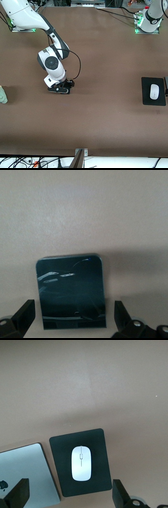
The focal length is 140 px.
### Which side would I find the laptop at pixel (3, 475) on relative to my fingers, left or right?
left

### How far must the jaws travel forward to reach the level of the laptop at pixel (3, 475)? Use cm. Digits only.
25.6

